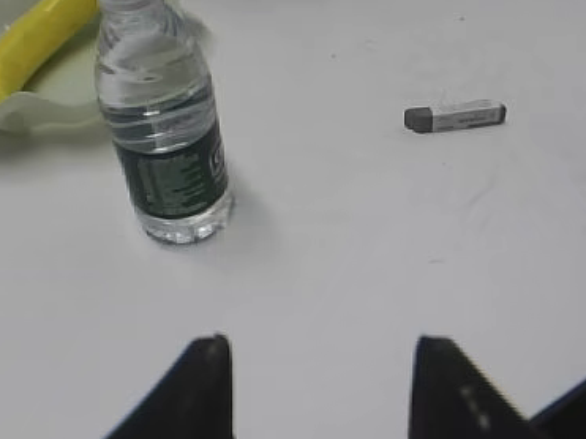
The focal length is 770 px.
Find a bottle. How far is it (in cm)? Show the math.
Pixel: (152, 78)
Endpoints: (103, 112), (208, 77)
Size in the image = sqrt((208 - 103)^2 + (112 - 77)^2) = 111 px
Real size ≈ 5.4 cm
Distance from the camera = focal length * real size / size in the image = 770 * 5.4 / 111 = 37.5 cm
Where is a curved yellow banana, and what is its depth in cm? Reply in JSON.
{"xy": [68, 7], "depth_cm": 54.7}
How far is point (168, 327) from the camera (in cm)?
41.6
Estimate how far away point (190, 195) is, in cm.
42.5
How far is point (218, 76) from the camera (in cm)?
55.7
